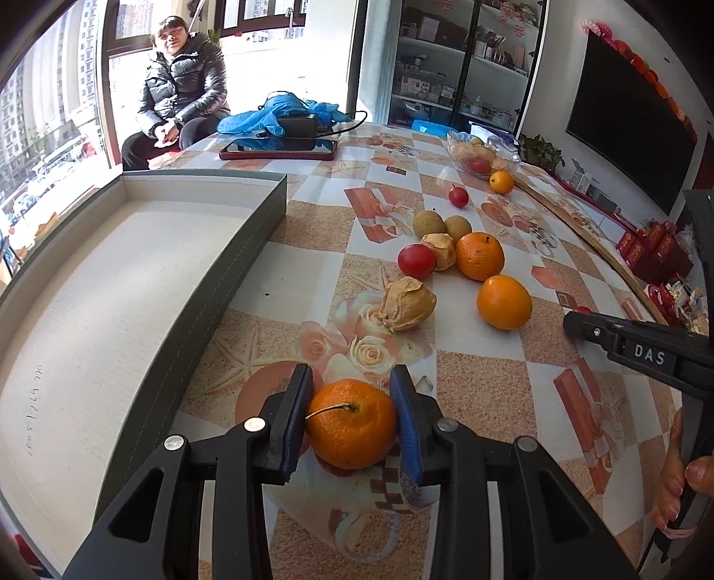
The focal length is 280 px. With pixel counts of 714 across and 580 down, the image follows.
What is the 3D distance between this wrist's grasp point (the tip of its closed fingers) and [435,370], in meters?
0.05

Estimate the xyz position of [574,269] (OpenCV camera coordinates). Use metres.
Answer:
(0.251, -0.040, 0.229)

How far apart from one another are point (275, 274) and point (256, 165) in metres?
0.21

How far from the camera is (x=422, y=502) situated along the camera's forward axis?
0.09 m

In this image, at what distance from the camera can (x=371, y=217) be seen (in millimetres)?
227

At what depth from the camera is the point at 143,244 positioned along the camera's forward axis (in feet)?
0.58

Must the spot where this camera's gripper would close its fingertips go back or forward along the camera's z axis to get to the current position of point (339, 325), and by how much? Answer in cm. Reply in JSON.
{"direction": "forward", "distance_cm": 2.0}

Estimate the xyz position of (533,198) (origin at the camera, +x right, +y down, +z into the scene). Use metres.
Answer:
(0.300, -0.174, 0.352)

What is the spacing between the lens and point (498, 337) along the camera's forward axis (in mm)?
156

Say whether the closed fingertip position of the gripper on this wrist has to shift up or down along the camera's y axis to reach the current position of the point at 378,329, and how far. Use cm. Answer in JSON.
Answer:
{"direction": "up", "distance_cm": 2.1}

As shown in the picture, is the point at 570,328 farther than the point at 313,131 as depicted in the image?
No

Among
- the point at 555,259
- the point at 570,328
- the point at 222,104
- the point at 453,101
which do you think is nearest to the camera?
the point at 570,328

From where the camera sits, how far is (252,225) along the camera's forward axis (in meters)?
0.15

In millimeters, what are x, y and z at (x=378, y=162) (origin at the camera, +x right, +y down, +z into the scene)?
(37, -188, 327)

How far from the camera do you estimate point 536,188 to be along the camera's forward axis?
0.40m

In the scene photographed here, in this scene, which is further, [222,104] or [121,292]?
[222,104]

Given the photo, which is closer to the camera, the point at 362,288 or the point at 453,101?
the point at 362,288

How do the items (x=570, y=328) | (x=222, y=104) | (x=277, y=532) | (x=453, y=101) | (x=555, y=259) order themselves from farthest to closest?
(x=453, y=101) → (x=222, y=104) → (x=555, y=259) → (x=570, y=328) → (x=277, y=532)

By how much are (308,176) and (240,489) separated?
0.965 feet

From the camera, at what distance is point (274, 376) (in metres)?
0.13

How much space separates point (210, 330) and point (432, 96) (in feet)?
6.43

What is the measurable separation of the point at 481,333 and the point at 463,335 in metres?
0.01

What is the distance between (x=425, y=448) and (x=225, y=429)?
87mm

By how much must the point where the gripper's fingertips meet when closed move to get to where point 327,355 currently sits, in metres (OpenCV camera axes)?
(-0.011, -0.009, 0.007)

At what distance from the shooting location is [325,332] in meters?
0.15

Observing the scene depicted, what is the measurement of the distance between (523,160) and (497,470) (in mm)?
2316

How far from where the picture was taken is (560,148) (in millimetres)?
1446
